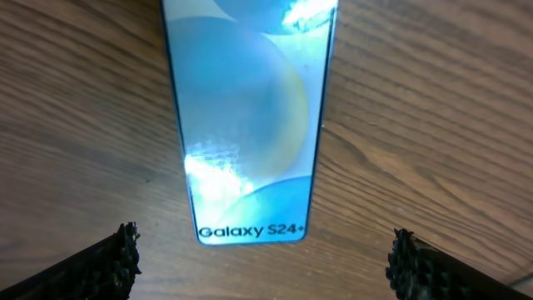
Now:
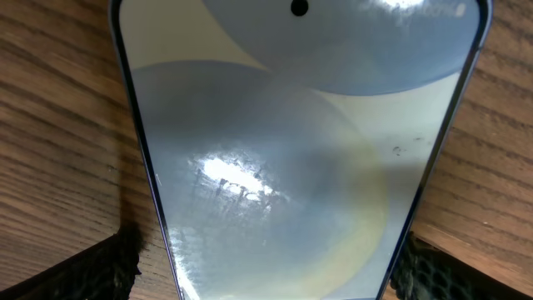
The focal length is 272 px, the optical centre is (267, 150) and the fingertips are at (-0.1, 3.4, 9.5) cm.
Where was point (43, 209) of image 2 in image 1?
[101, 120]
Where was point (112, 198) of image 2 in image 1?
[144, 110]
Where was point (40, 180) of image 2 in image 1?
[101, 98]
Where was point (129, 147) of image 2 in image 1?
[157, 73]
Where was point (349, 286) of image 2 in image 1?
[295, 166]
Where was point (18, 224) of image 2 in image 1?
[83, 132]
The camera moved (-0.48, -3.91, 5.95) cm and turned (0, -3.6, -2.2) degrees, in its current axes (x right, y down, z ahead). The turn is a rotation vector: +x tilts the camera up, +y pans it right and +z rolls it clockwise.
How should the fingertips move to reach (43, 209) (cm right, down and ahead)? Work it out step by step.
Match in image 1: (101, 120)
Lens distortion: small
With the camera's turn undone = (101, 120) rotated by (0, 3.6, 2.2) degrees = (125, 115)
Disparity in y = 115 - 209 = -94 px
Pixels from centre = 115 - 150 = -35 px
Depth = (focal length * move down - pixels from centre * move ahead) / disparity = (272 * (-3.91) - (-35) * 5.95) / (-94) = (-1063.52 - (-208.25)) / (-94) = -855.27 / (-94) = 9.1 cm
Right of the camera = (x - centre x) * depth / focal length = (43 - 267) * 9.1 / 272 = -7.5 cm
Down from the camera = (y - centre y) * depth / focal length = (209 - 150) * 9.1 / 272 = 2.0 cm
From the fingertips = (right, down, depth) - fingertips = (-7.5, 2.0, 9.1) - (-0.1, 3.4, 9.5) = (-7.4, -1.4, -0.4) cm
Would the fingertips close on that exact spot? no
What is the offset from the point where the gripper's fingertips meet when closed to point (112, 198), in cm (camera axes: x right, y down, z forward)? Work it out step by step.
Match in image 1: (144, 110)
Lens distortion: small
With the camera's turn undone = (144, 110) rotated by (0, 3.6, 2.2) degrees = (166, 107)
Disparity in y = 107 - 198 = -91 px
Pixels from centre = 107 - 150 = -43 px
Depth = (focal length * move down - pixels from centre * move ahead) / disparity = (272 * (-3.91) - (-43) * 5.95) / (-91) = (-1063.52 - (-255.85)) / (-91) = -807.67 / (-91) = 8.9 cm
Right of the camera = (x - centre x) * depth / focal length = (112 - 267) * 8.9 / 272 = -5.1 cm
Down from the camera = (y - centre y) * depth / focal length = (198 - 150) * 8.9 / 272 = 1.6 cm
From the fingertips = (right, down, depth) - fingertips = (-5.1, 1.6, 8.9) - (-0.1, 3.4, 9.5) = (-5.0, -1.8, -0.6) cm
Would the fingertips close on that exact spot? no
